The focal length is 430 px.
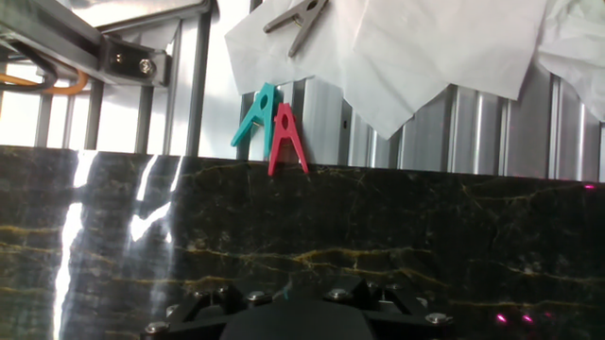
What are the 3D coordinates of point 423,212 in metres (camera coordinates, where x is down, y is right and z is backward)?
(0.037, 0.092, -0.330)

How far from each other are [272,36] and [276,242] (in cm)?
16.2

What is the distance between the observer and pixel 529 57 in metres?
0.322

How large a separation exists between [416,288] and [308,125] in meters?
0.151

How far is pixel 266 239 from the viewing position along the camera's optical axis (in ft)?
1.084

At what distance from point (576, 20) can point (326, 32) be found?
0.630 ft

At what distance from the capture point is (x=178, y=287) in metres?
0.329

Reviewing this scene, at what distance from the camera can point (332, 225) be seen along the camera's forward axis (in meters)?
0.330

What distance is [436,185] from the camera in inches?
13.05

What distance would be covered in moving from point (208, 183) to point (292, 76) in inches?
4.21

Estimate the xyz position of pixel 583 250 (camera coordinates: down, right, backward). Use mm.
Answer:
(65, 212, -326)

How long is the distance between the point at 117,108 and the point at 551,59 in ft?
1.120

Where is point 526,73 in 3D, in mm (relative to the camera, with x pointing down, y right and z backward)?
(-72, 173, -336)

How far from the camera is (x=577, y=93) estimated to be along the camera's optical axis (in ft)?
1.097

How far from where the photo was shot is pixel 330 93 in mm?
338

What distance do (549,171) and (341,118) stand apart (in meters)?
0.165

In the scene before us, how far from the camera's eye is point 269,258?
1.081 ft

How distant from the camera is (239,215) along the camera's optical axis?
0.332m
